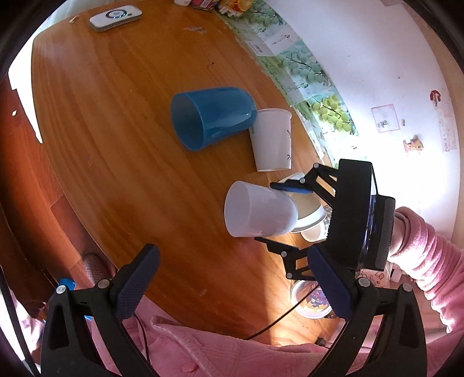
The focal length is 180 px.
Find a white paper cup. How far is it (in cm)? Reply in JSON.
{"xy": [271, 139], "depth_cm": 23.5}
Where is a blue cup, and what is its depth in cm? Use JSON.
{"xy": [211, 116], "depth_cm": 17.5}
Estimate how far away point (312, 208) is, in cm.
25.4
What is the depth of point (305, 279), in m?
0.173
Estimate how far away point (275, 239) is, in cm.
28.7
